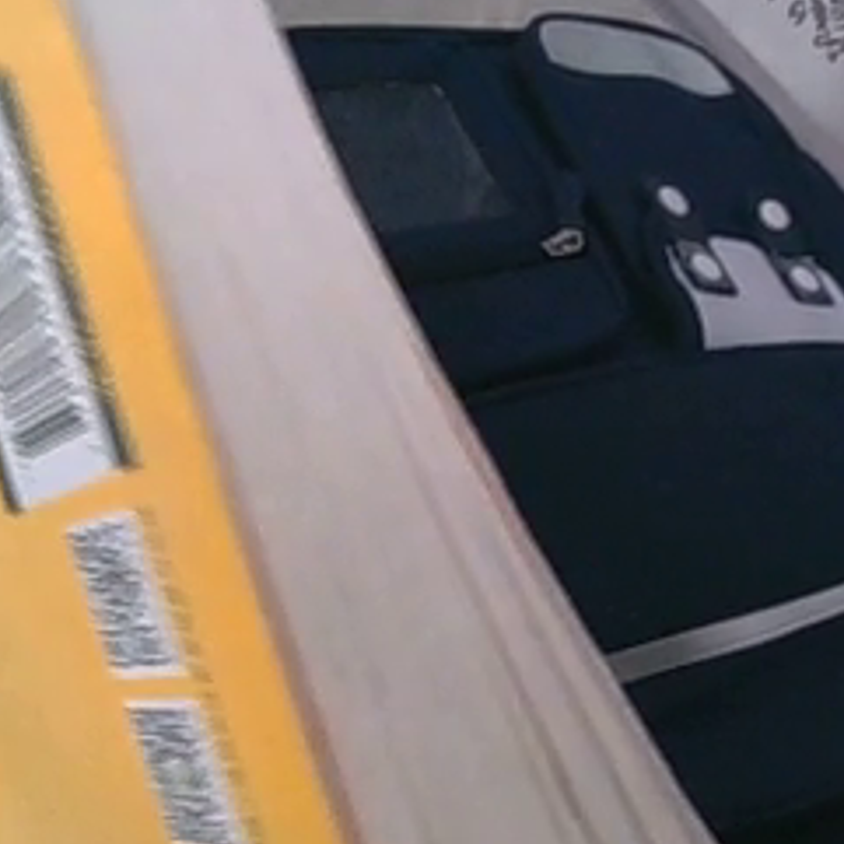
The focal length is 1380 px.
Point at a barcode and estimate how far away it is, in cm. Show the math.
Pixel: (113, 562)
Opposite edges: (101, 521), (148, 675)
Apparent size = sqrt((148 - 101)^2 + (675 - 521)^2) = 161 px
Actual size: about 1.4 cm
Distance = focal length * actual size / apparent size = 1380 * 1.4 / 161 = 12.0 cm
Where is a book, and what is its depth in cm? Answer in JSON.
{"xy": [208, 691], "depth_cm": 11.2}
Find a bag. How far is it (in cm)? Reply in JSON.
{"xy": [744, 439], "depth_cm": 47.4}
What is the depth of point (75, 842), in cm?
15.1
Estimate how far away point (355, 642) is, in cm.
10.1
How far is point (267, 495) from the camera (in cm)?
10.1
